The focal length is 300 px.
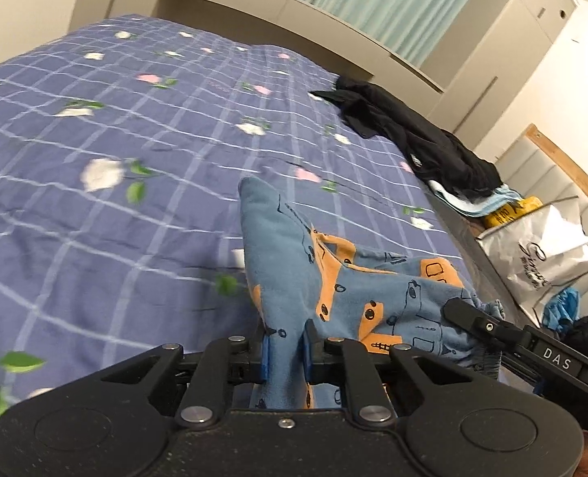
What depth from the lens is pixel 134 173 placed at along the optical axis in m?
0.29

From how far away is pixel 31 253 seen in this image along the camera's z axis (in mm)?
175

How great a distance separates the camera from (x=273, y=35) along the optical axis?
1.50 m

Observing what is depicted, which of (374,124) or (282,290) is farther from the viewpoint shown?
(374,124)

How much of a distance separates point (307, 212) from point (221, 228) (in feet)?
0.37

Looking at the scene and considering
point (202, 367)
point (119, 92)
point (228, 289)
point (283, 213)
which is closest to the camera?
point (202, 367)

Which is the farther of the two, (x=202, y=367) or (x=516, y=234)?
(x=516, y=234)

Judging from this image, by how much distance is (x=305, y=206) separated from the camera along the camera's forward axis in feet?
1.22

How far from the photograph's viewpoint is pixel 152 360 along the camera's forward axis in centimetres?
8.3

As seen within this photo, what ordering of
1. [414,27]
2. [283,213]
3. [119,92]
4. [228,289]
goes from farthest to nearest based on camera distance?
[414,27] → [119,92] → [228,289] → [283,213]

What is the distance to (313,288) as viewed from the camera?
0.16 metres

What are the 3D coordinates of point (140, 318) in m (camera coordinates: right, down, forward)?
(-0.111, 0.057, 0.197)

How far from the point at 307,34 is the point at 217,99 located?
129.0 centimetres

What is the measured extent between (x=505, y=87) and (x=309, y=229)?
2.35 meters

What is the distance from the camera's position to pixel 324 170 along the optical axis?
492 mm

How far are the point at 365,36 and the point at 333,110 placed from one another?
108.6 cm

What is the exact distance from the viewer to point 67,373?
0.14 m

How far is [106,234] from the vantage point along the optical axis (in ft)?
0.74

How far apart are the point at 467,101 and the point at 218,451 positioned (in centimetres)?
230.0

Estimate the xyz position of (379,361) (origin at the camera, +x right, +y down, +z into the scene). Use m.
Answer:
(0.029, 0.041, 0.093)

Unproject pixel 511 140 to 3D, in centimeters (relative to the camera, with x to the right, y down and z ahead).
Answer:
(152.2, -70.2, 165.8)
